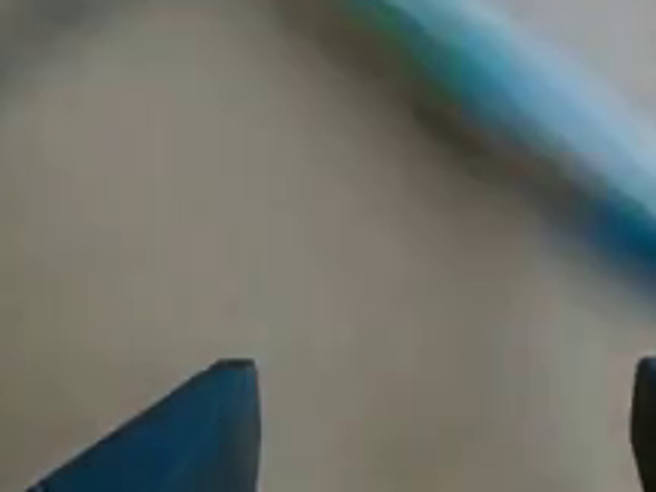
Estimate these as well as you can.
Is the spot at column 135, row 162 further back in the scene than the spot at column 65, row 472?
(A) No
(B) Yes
(B) Yes
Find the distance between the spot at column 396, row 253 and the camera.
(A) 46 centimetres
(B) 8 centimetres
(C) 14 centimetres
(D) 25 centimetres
(C) 14 centimetres
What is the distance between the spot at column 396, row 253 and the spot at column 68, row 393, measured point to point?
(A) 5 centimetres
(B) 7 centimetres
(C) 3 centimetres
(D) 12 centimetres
(A) 5 centimetres
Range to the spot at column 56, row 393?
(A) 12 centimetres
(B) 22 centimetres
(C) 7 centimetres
(A) 12 centimetres
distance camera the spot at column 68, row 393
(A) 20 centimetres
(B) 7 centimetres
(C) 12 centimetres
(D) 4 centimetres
(C) 12 centimetres
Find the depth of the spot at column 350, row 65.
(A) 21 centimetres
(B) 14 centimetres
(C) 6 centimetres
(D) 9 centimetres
(B) 14 centimetres
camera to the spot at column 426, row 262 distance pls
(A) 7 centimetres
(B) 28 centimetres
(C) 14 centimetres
(C) 14 centimetres
